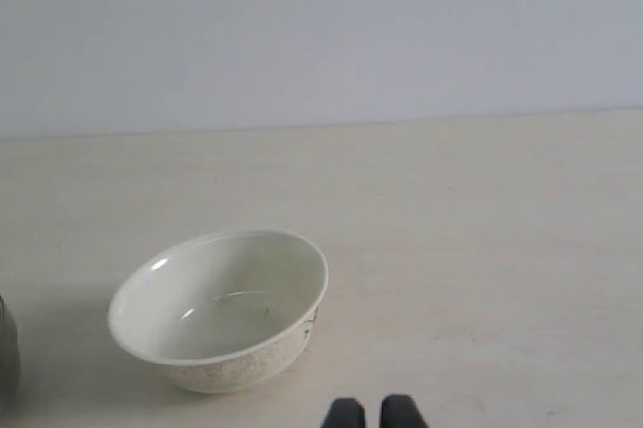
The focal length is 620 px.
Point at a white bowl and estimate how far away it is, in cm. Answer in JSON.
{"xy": [220, 308], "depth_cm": 41.4}
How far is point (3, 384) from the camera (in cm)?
34.7
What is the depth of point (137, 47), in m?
0.63
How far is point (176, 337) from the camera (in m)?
0.39
